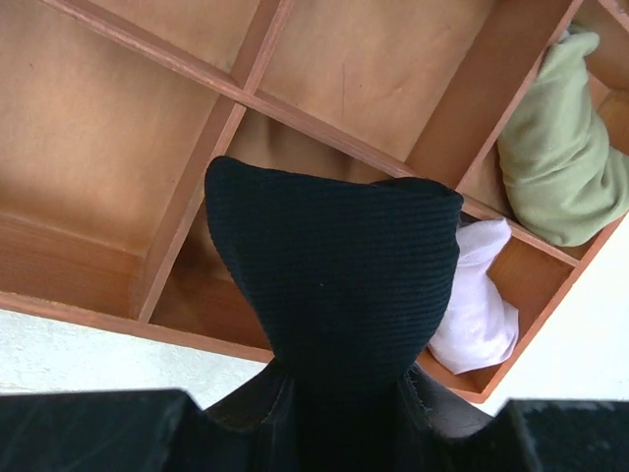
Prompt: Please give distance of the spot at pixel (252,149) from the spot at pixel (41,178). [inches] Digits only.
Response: 3.1

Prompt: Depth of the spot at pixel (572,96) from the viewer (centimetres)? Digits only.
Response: 14.8

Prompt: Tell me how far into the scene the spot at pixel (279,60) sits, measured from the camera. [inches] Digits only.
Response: 6.5

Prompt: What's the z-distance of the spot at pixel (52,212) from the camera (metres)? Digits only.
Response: 0.174

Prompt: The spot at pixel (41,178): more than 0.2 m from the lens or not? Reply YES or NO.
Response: NO

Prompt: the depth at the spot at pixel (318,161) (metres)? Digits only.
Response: 0.189

